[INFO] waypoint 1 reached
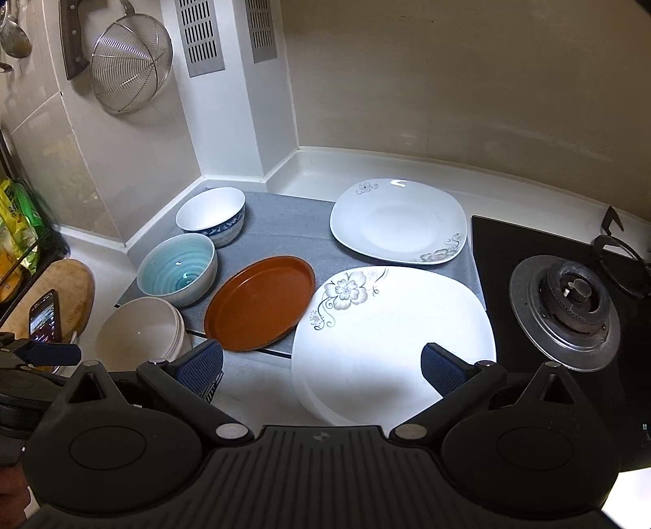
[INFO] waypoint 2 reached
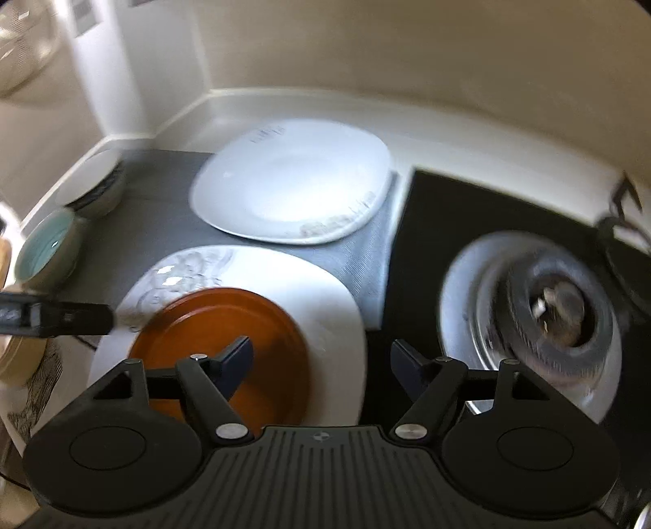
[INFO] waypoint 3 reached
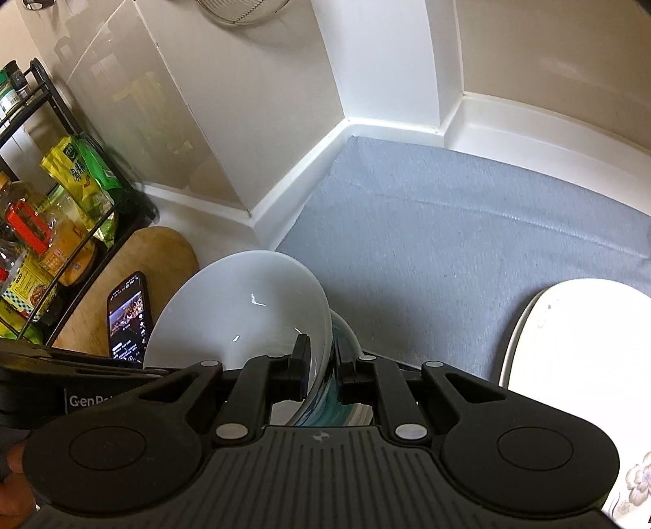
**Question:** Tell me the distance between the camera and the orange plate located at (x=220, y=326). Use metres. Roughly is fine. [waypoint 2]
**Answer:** 0.17 metres

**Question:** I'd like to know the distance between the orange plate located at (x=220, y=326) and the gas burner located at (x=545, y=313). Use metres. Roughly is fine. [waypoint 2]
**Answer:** 0.23 metres

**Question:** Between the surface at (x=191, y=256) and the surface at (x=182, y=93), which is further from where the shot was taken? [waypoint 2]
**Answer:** the surface at (x=182, y=93)

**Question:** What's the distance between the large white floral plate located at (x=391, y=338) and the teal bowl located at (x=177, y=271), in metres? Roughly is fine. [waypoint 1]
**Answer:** 0.31 metres

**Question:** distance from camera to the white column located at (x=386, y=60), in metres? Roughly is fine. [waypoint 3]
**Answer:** 0.31 metres

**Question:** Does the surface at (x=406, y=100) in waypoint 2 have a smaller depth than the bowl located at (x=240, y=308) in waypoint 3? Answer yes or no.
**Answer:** no

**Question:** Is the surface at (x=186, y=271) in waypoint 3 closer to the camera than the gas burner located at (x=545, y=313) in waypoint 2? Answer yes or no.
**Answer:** no

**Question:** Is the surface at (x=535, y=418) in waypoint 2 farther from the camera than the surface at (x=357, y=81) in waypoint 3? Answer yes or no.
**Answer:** no

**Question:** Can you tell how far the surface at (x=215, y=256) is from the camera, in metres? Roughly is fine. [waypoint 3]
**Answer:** 0.40 metres

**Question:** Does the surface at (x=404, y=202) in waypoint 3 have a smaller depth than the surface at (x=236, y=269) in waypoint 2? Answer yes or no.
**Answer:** no

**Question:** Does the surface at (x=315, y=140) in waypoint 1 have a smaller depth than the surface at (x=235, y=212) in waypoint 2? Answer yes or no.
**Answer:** no

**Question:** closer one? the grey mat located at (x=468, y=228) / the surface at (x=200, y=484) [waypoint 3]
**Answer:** the surface at (x=200, y=484)

